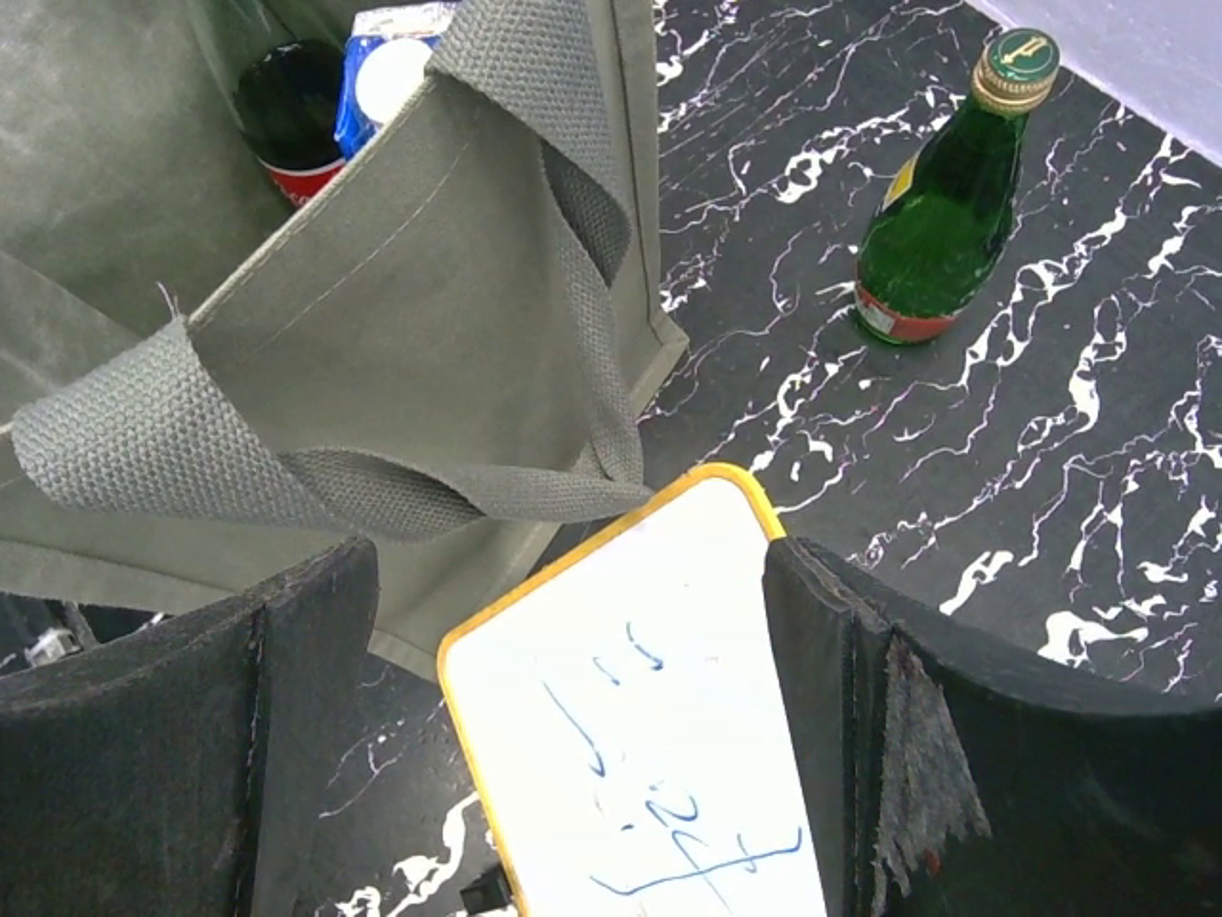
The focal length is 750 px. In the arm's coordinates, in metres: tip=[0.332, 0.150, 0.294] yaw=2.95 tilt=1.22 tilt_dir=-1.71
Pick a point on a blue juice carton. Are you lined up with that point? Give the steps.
Blue juice carton: at (392, 42)
Where the gripper would land if it went straight down: (637, 643)
Error right in the image ≈ -0.064 m
Error up in the image ≈ 0.174 m
Image right, in the arm's axes = (cos(yaw), sin(yaw)) = (cos(2.95), sin(2.95)) = (-0.982, 0.190)
Image up, in the arm's axes = (-sin(yaw), cos(yaw)) = (-0.190, -0.982)
Move = error right × image right + error up × image up = -0.064 × (-0.982, 0.190) + 0.174 × (-0.190, -0.982) = (0.030, -0.183) m
Goal = tip + move = (0.332, 0.150) + (0.030, -0.183) = (0.362, -0.033) m
Length of the move = √(0.030² + (-0.183)²) = 0.185 m
Lined up (within 0.02 m)? 0.185 ≥ 0.02, so no
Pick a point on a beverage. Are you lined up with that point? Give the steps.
Beverage: at (944, 220)
Where the gripper would land if it went straight down: (637, 643)
Error right in the image ≈ 0.146 m
Error up in the image ≈ 0.185 m
Image right, in the arm's axes = (cos(yaw), sin(yaw)) = (cos(2.95), sin(2.95)) = (-0.982, 0.190)
Image up, in the arm's axes = (-sin(yaw), cos(yaw)) = (-0.190, -0.982)
Move = error right × image right + error up × image up = 0.146 × (-0.982, 0.190) + 0.185 × (-0.190, -0.982) = (-0.179, -0.154) m
Goal = tip + move = (0.332, 0.150) + (-0.179, -0.154) = (0.153, -0.004) m
Length of the move = √((-0.179)² + (-0.154)²) = 0.236 m
Lined up (within 0.02 m)? 0.236 ≥ 0.02, so no
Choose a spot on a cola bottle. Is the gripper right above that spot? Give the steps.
Cola bottle: at (273, 56)
Where the gripper would land if it went straight down: (637, 643)
Error right in the image ≈ -0.141 m
Error up in the image ≈ 0.234 m
Image right, in the arm's axes = (cos(yaw), sin(yaw)) = (cos(2.95), sin(2.95)) = (-0.982, 0.190)
Image up, in the arm's axes = (-sin(yaw), cos(yaw)) = (-0.190, -0.982)
Move = error right × image right + error up × image up = -0.141 × (-0.982, 0.190) + 0.234 × (-0.190, -0.982) = (0.094, -0.257) m
Goal = tip + move = (0.332, 0.150) + (0.094, -0.257) = (0.426, -0.107) m
Length of the move = √(0.094² + (-0.257)²) = 0.274 m
Lined up (within 0.02 m)? 0.274 ≥ 0.02, so no
